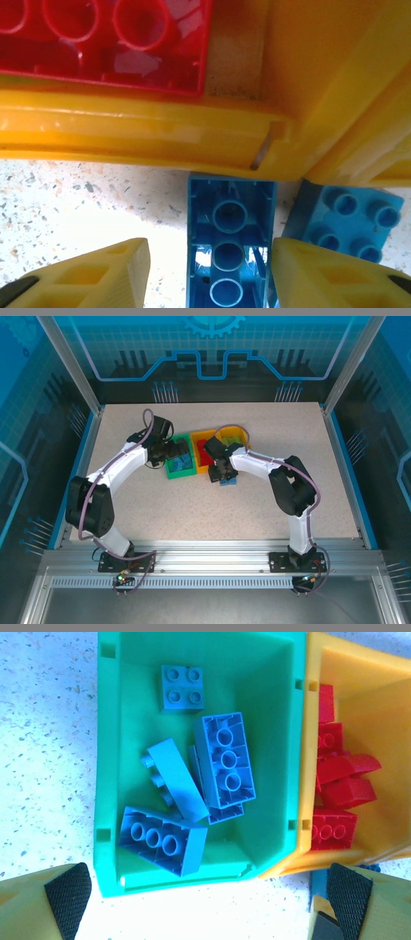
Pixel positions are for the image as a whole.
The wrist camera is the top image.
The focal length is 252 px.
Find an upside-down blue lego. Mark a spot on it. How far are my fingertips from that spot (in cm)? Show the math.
Where the fingertips would meet: at (210, 250), depth ≈ 9.3 cm
Upside-down blue lego: at (231, 250), depth ≈ 9.4 cm
Forward = object depth - fingertip depth = 9.4 - 9.3 = 0.1 cm
Right of the fingertips ≈ 0.8 cm
Down from the fingertips ≈ 0.1 cm
Total distance = sqrt(forward^2 + right^2 + down^2) = sqrt(0.1^2 + 0.8^2 + 0.1^2) = 0.8 cm
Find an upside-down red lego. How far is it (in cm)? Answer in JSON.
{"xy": [103, 33], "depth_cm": 6.3}
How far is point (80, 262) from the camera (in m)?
0.071
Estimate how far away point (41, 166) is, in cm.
11.2
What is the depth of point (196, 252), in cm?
10.2
